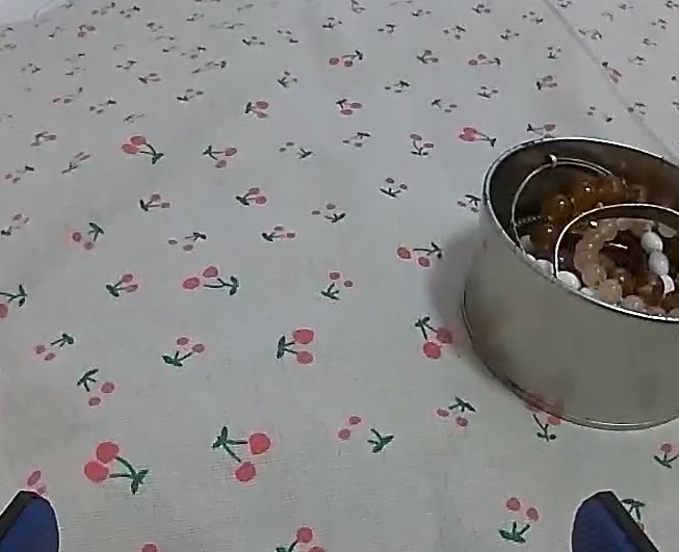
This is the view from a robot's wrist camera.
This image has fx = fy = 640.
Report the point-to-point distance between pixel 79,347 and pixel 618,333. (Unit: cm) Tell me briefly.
Straight-line distance, pixel 79,347 to pixel 618,333: 16.8 cm.
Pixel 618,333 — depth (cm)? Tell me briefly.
The camera's distance to pixel 618,333 comes out to 16.4 cm.
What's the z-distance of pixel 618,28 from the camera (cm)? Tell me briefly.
The photo places pixel 618,28 at a depth of 37.5 cm.
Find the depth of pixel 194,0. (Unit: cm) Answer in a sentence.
From the viewpoint of this photo, pixel 194,0 is 42.2 cm away.
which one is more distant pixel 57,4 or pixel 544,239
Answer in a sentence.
Checking pixel 57,4 against pixel 544,239, the farther from the camera turns out to be pixel 57,4.
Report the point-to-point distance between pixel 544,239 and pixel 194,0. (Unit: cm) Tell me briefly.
The straight-line distance between pixel 544,239 and pixel 194,0 is 32.7 cm.
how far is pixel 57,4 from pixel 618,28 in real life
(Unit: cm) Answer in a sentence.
A straight line from pixel 618,28 to pixel 57,4 would be 42.5 cm long.
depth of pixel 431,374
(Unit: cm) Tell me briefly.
The photo places pixel 431,374 at a depth of 19.7 cm.
